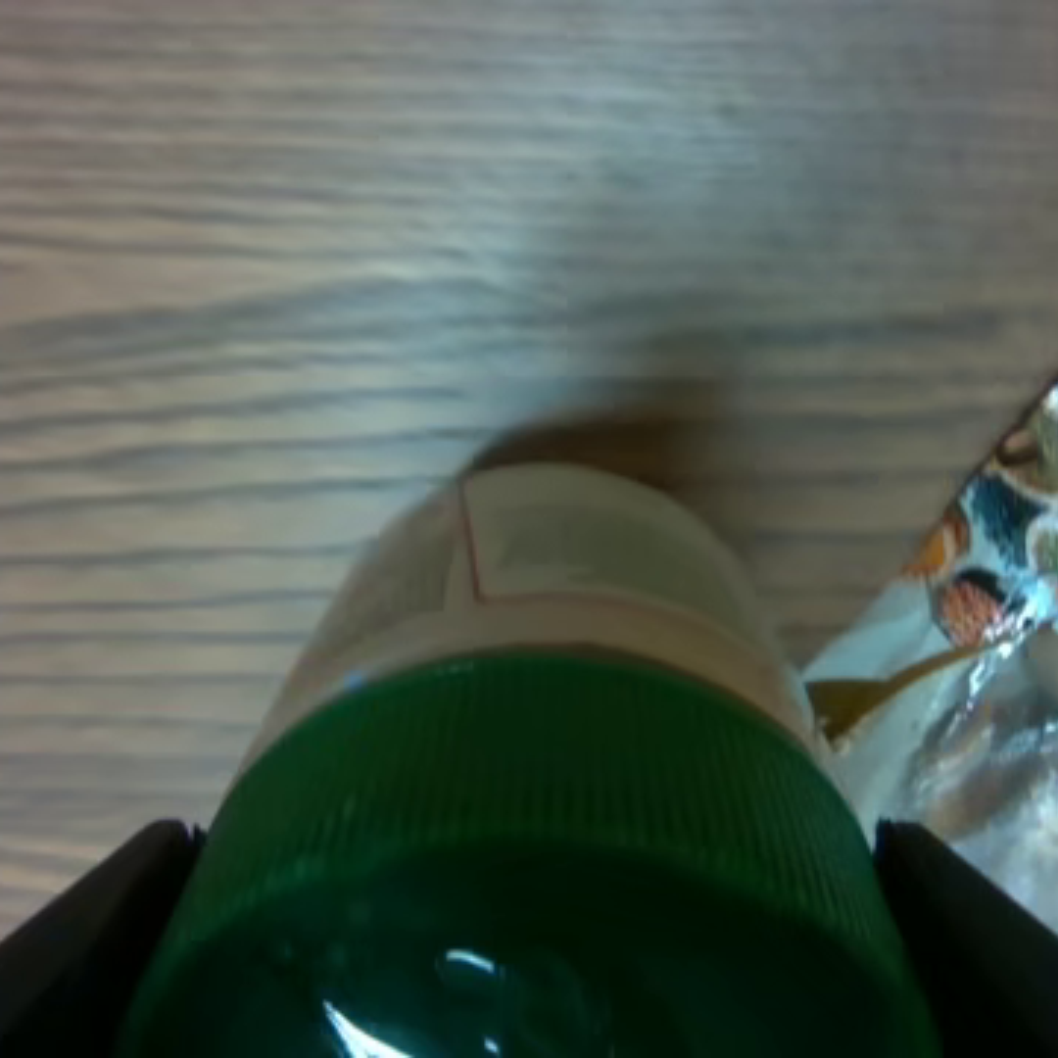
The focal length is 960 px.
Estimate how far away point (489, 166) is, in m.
0.160
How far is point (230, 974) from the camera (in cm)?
6.5
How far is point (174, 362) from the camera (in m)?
0.172
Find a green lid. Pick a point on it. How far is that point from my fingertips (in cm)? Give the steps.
Where the fingertips would meet: pixel (556, 875), depth ≈ 9.5 cm
Green lid: pixel (530, 865), depth ≈ 6.2 cm
Ahead = object depth − fingertip depth = 6.2 − 9.5 = -3.3 cm
Right of the fingertips ≈ -0.2 cm
Down from the fingertips ≈ -1.2 cm
Straight-line distance = √(ahead² + right² + down²) = √((-3.3)² + (-0.2)² + (-1.2)²) = 3.5 cm
